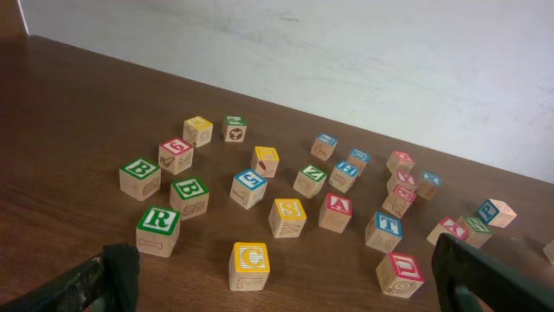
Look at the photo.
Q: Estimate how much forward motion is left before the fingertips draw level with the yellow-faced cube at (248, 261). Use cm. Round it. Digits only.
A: 11
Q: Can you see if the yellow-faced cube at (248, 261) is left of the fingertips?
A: yes
